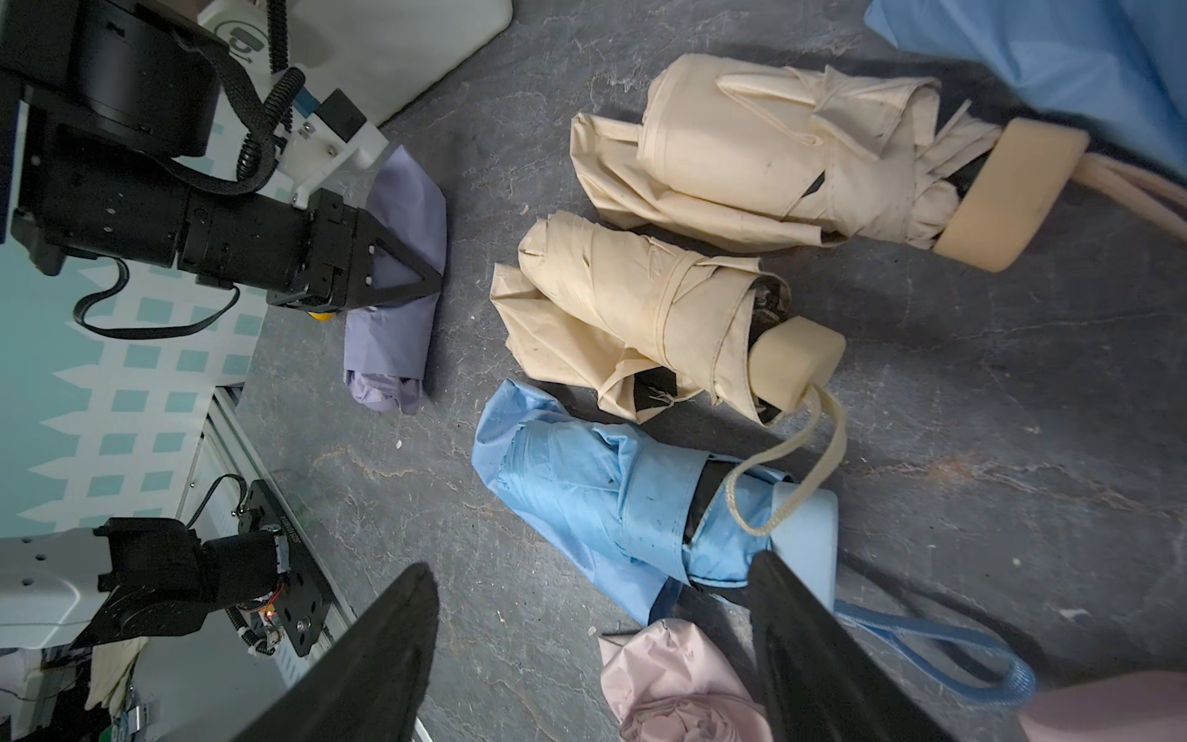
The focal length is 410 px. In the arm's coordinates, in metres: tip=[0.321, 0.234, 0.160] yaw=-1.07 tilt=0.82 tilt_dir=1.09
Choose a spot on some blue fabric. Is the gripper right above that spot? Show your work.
Blue fabric: at (591, 480)
Spot straight below the gripper: (707, 524)
Error right in the image ≈ -0.056 m
Error up in the image ≈ 0.015 m
Image right, in the arm's axes = (cos(yaw), sin(yaw)) = (cos(-1.07), sin(-1.07)) = (0.480, -0.877)
Image up, in the arm's axes = (-sin(yaw), cos(yaw)) = (0.877, 0.480)
Move = error right · image right + error up · image up = -0.056 · (0.480, -0.877) + 0.015 · (0.877, 0.480) = (-0.014, 0.056) m
New position = tip + move = (0.321, 0.234) + (-0.014, 0.056) = (0.307, 0.290) m
Length of the move = √((-0.014)² + 0.056²) = 0.058 m
Lined up (within 0.02 m)? 0.058 ≥ 0.02, so no
